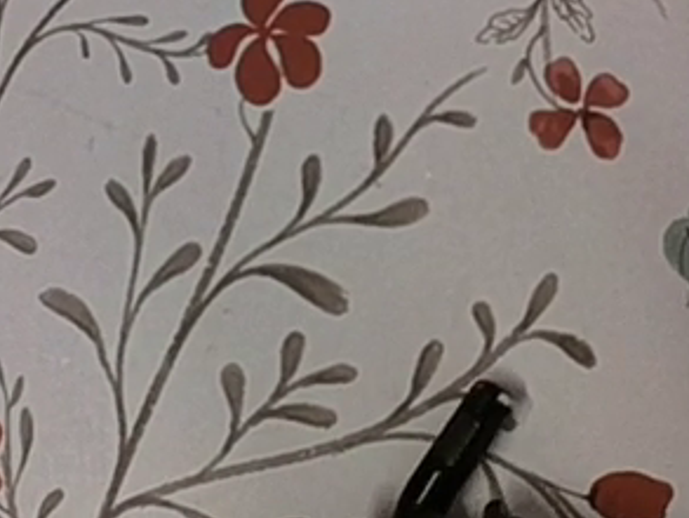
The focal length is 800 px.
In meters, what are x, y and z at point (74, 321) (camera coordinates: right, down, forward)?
(-0.039, 0.010, 0.112)

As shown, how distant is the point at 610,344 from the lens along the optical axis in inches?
4.05

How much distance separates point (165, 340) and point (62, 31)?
0.168 feet

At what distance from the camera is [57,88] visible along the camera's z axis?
11.7 cm

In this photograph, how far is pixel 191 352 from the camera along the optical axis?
109 mm

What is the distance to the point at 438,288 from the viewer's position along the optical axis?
0.107 meters

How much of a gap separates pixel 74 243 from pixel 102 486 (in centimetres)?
3.5

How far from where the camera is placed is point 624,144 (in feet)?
0.348

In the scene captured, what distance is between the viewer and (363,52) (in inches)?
4.42

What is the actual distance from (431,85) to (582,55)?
0.022 metres

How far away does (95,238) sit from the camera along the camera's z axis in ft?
0.372

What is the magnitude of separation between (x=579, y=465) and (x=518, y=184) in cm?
3.9

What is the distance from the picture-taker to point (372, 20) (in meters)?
0.113

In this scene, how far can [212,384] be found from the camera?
0.109m

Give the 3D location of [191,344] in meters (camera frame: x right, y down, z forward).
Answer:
(-0.021, 0.012, 0.110)

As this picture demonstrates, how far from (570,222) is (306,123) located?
0.128ft

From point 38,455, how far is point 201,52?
0.210 feet

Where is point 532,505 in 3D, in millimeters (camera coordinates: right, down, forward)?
(24, 33, 101)
